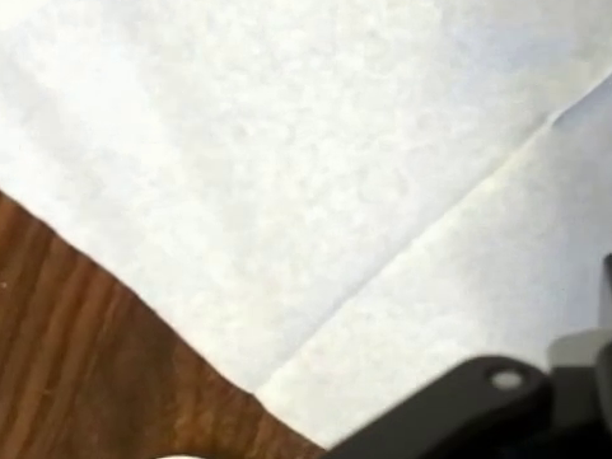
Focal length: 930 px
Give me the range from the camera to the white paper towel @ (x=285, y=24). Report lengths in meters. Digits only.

0.231

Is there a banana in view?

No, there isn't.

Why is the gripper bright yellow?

It's not yellow; it's black.

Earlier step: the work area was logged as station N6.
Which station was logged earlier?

Station N6.

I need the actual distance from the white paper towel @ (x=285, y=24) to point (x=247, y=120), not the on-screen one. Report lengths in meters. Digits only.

0.028

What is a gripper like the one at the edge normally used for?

It is used to grasp and hold objects.

